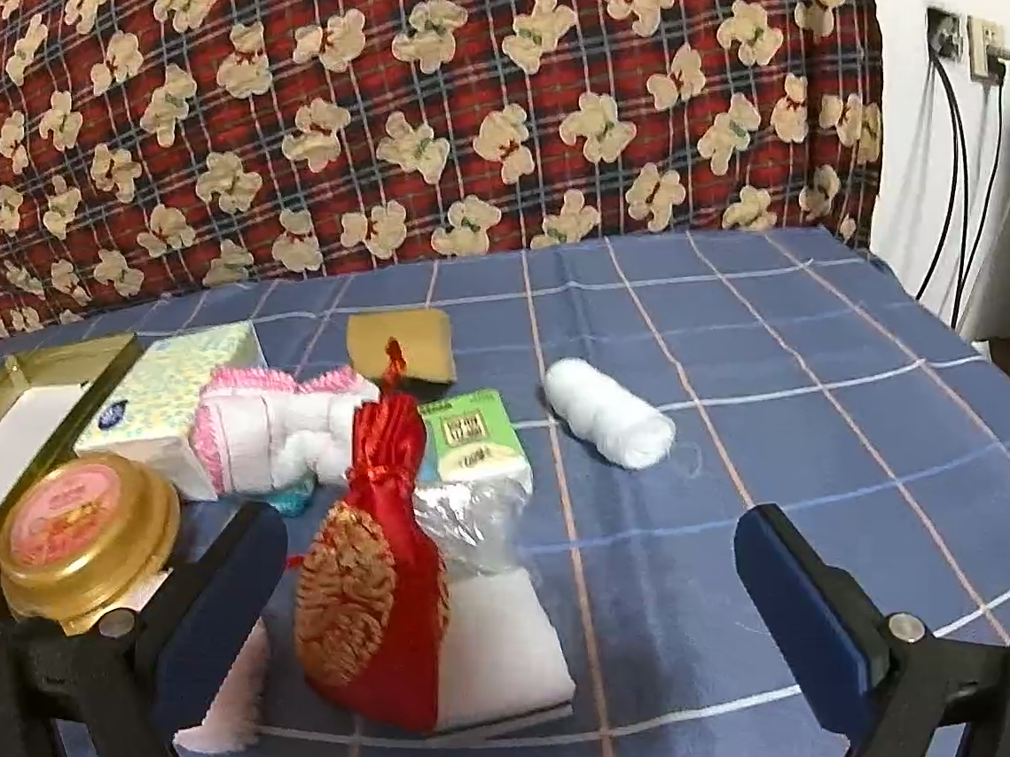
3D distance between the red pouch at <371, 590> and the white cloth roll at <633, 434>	158 mm
